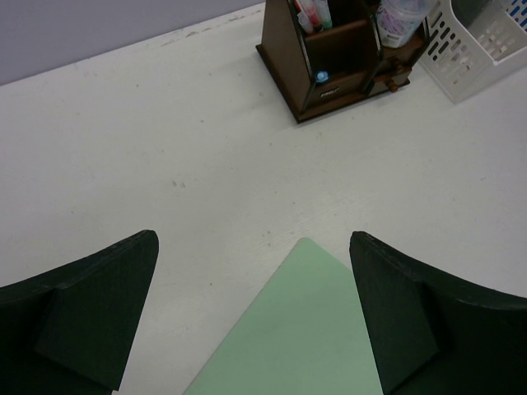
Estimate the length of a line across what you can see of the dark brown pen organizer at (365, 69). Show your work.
Actual size: about 21.7 cm
Edge pixels: (263, 61), (416, 61)
Size in pixels = 416 - 263 = 153 px
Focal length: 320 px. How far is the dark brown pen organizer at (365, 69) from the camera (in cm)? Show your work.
Depth = focal length * actual size / size in pixels = 320 * 21.7 / 153 = 45.4 cm
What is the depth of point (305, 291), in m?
0.391
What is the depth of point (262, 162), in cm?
43.9
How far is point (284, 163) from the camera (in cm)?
44.2
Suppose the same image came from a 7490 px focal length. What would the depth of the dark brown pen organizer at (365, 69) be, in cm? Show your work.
Depth = focal length * actual size / size in pixels = 7490 * 21.7 / 153 = 1062.3 cm
